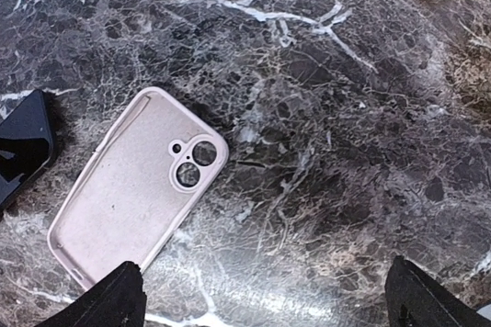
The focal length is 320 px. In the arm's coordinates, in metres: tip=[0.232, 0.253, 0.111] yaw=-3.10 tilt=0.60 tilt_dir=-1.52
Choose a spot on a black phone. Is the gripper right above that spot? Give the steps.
Black phone: pixel (19, 150)
Where the gripper would land: (268, 229)
Gap right in the image ~ -0.196 m
Gap up in the image ~ 0.048 m
Image right, in the arm's axes = (cos(yaw), sin(yaw)) = (cos(-3.10), sin(-3.10)) = (-0.999, -0.042)
Image up, in the arm's axes = (-sin(yaw), cos(yaw)) = (0.042, -0.999)
Move = gap right * image right + gap up * image up = -0.196 * (-0.999, -0.042) + 0.048 * (0.042, -0.999) = (0.198, -0.040) m
Goal = tip + move = (0.232, 0.253) + (0.198, -0.040) = (0.430, 0.213) m
Length of the move = sqrt(0.198**2 + (-0.040)**2) = 0.202 m
Lined up (within 0.02 m)? 0.202 >= 0.02, so no
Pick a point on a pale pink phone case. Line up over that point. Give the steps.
Pale pink phone case: pixel (123, 208)
Where the gripper would land: (268, 229)
Gap right in the image ~ -0.099 m
Gap up in the image ~ 0.010 m
Image right, in the arm's axes = (cos(yaw), sin(yaw)) = (cos(-3.10), sin(-3.10)) = (-0.999, -0.042)
Image up, in the arm's axes = (-sin(yaw), cos(yaw)) = (0.042, -0.999)
Move = gap right * image right + gap up * image up = -0.099 * (-0.999, -0.042) + 0.010 * (0.042, -0.999) = (0.099, -0.006) m
Goal = tip + move = (0.232, 0.253) + (0.099, -0.006) = (0.331, 0.247) m
Length of the move = sqrt(0.099**2 + (-0.006)**2) = 0.099 m
Lined up to begin with (within 0.02 m)? 0.099 >= 0.02, so no
